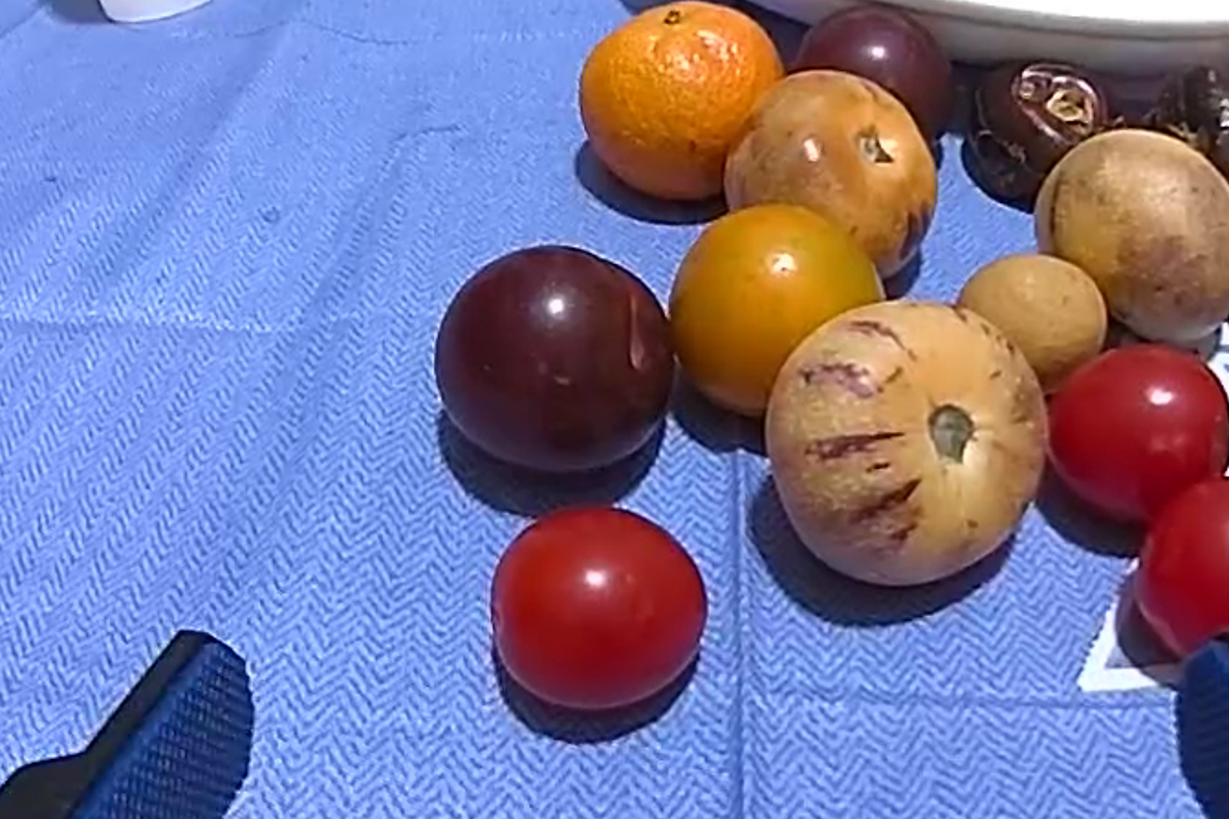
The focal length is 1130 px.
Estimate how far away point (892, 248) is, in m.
0.22
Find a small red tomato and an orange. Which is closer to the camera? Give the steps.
Small red tomato: pixel (601, 607), depth ≈ 14.9 cm
Orange: pixel (673, 85), depth ≈ 23.7 cm
Depths: 14.9 < 23.7
Closer to the camera: small red tomato
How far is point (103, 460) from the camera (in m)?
0.19
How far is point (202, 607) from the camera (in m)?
0.17
